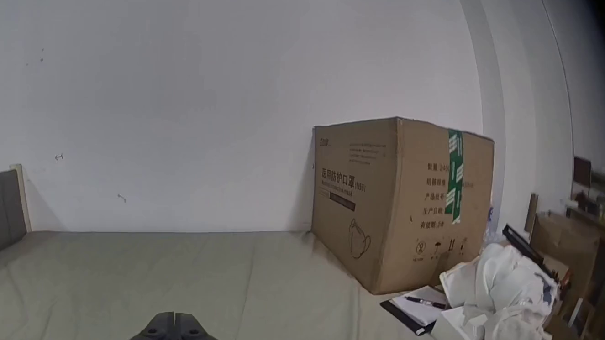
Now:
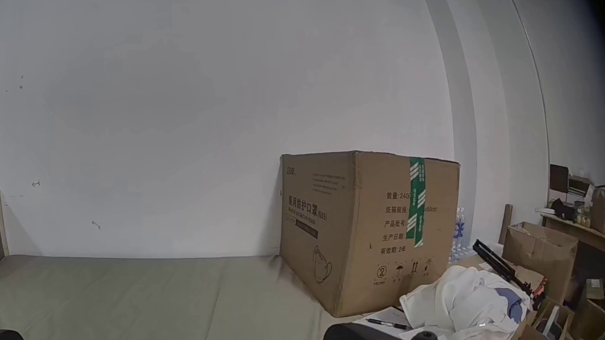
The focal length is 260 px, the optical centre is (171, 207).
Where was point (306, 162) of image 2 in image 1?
[342, 132]
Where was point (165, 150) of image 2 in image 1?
[194, 120]
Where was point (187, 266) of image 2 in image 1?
[217, 240]
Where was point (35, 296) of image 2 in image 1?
[59, 270]
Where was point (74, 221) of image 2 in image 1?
[99, 194]
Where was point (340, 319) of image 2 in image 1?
[379, 297]
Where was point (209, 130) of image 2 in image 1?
[239, 99]
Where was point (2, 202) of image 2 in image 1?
[24, 177]
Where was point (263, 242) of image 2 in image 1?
[294, 217]
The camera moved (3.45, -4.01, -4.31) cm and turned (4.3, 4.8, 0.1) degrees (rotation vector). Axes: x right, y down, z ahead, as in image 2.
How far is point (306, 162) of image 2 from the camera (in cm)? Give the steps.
Match in image 1: (342, 132)
Lens distortion: too large to triangulate
Depth by eye ≈ 89.3 cm
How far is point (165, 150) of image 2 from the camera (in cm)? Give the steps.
Match in image 1: (194, 120)
Lens distortion: small
Corrected for the turn = (194, 120) rotated by (-4.3, -4.8, -0.1) degrees = (172, 141)
Parallax in y = 141 - 150 = -9 px, too small to triangulate
Depth by eye ≈ 119.6 cm
